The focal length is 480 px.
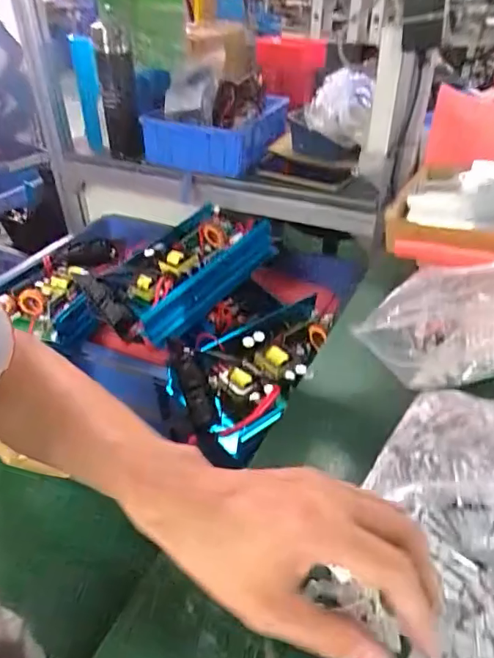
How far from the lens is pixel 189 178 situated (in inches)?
34.91

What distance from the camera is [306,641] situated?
22.8 cm

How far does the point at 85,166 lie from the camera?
1002 mm

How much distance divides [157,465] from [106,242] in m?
0.678

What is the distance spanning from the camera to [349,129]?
877 millimetres

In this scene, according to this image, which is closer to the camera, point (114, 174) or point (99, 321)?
point (99, 321)

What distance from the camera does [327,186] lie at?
0.835 m

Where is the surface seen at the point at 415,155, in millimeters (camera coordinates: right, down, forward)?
(243, -250, 694)

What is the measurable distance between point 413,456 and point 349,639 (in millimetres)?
155

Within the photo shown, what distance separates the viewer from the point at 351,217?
0.835 m

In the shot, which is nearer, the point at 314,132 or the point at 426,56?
the point at 426,56

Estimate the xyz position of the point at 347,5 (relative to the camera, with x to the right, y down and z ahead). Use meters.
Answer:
(0.425, -1.375, 2.041)

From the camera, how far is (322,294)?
0.904 m

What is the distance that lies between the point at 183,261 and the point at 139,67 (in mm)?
465

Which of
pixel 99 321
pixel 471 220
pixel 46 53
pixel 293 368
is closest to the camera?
pixel 471 220

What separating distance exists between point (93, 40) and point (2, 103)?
1872 mm

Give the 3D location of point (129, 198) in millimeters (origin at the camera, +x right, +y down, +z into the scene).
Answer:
(-255, -282, 1040)

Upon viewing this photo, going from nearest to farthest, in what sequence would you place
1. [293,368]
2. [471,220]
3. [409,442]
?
[409,442]
[471,220]
[293,368]

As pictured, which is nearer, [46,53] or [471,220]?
[471,220]

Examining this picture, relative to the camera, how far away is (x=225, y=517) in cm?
24.3

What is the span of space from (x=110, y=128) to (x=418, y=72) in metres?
0.569

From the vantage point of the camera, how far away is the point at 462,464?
0.341m

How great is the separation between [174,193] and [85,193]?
250 mm
